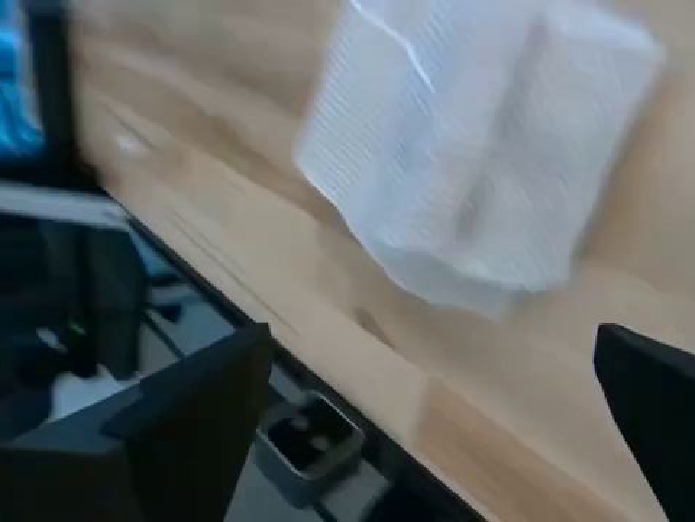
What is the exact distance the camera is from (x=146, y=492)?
65 mm

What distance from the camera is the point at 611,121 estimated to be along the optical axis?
0.135m

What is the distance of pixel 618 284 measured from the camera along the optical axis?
153 mm

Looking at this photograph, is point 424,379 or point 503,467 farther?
point 424,379

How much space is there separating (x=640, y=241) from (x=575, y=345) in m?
0.046

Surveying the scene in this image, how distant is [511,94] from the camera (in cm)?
12.3

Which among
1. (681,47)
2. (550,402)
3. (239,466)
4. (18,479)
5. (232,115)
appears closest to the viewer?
(18,479)

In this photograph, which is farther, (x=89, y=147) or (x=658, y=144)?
(x=89, y=147)

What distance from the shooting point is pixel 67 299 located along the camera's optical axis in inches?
23.84

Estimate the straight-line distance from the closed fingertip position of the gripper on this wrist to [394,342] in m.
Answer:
0.132

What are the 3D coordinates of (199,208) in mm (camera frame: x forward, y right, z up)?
(358, -109, 39)

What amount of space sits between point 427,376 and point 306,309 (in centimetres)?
9.2

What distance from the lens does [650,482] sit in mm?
83

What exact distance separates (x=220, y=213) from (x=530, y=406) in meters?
0.241

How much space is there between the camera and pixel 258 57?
0.886ft

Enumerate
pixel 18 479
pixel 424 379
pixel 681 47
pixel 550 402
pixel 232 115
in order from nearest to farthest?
1. pixel 18 479
2. pixel 681 47
3. pixel 550 402
4. pixel 424 379
5. pixel 232 115

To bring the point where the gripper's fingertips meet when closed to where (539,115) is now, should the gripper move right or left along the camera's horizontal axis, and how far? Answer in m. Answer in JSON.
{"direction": "right", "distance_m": 0.035}

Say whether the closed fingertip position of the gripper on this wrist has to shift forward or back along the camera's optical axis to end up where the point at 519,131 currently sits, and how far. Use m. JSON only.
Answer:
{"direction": "forward", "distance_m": 0.023}

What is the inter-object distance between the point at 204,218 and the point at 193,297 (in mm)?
78

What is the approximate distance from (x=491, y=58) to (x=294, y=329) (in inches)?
8.49

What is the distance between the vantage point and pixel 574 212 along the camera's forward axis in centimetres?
14.7

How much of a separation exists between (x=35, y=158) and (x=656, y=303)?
1.836 ft

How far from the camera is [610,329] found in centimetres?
9.7

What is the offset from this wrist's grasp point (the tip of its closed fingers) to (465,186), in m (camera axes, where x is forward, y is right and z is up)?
(0.026, 0.014, 0.041)

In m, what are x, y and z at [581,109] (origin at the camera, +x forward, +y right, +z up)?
(0.132, 0.069, 0.045)

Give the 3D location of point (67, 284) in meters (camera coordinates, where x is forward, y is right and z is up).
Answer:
(0.593, -0.336, -0.029)

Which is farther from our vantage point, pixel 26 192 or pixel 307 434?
pixel 26 192
